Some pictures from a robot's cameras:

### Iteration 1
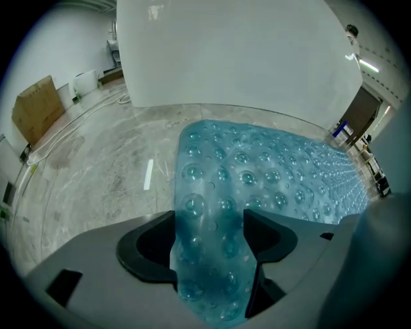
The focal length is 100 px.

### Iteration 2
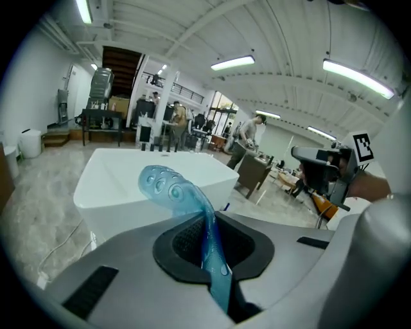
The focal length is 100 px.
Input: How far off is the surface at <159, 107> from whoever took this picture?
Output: About 255.6 cm from the camera.
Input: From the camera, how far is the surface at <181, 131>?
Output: I'd say 294.7 cm.
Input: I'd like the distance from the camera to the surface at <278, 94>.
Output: Roughly 236.9 cm from the viewpoint.
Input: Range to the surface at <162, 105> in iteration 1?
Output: Its depth is about 27.1 cm.
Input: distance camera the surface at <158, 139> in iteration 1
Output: About 18.0 cm.
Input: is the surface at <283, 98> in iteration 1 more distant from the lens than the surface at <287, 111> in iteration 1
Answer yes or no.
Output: no
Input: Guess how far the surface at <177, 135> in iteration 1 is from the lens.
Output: 18.9 cm or so.
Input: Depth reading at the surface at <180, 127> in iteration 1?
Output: It's roughly 20.5 cm from the lens.
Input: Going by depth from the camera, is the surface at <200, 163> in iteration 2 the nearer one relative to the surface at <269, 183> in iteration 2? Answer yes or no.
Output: yes
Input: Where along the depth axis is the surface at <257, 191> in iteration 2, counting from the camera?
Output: 229.4 cm or so.
